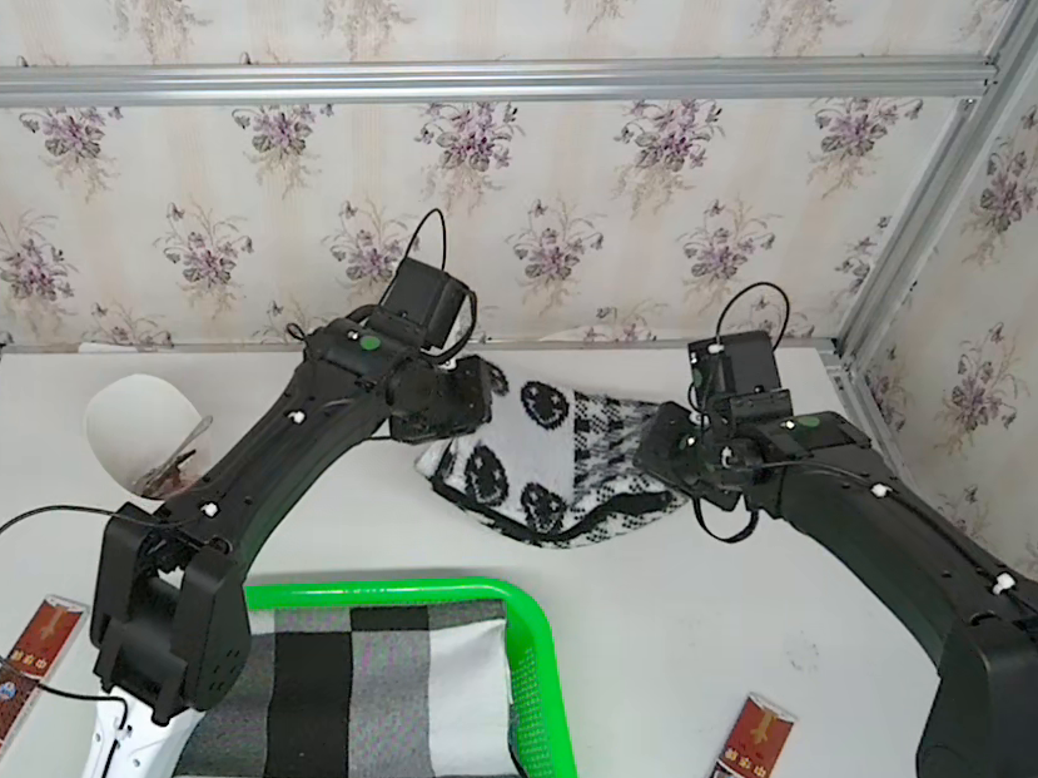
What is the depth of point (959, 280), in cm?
106.8
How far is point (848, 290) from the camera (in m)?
1.221
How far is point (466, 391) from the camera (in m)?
0.845
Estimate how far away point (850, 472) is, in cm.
60.9
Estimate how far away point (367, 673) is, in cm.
87.7
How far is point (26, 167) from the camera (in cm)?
105.6
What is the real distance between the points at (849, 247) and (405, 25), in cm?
63.8
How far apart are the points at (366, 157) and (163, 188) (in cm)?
24.5
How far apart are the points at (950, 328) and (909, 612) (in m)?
0.689
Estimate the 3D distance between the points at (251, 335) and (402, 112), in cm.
37.8
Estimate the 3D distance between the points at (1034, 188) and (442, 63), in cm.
63.3
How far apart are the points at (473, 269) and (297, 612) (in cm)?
52.9
